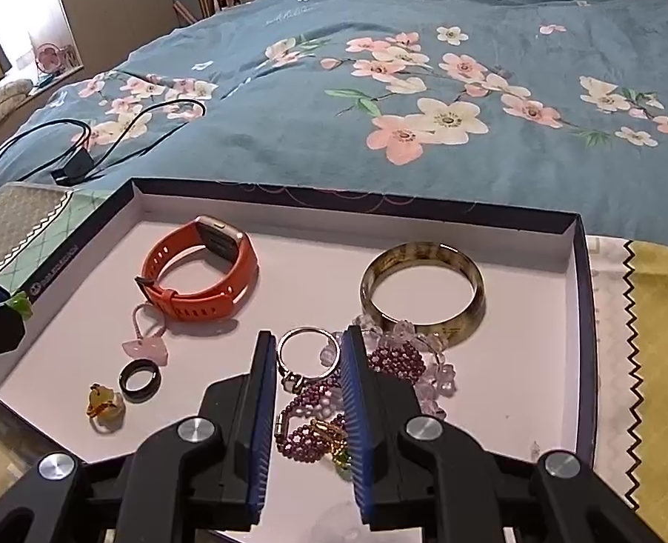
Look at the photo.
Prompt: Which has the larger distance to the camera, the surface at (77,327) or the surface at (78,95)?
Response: surface at (78,95)

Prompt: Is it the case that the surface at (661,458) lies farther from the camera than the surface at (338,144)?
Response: Nope.

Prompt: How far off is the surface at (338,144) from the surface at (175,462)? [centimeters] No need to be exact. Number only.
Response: 43

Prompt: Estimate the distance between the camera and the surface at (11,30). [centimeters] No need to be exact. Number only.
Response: 179

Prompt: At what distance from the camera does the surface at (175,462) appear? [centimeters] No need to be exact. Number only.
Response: 7

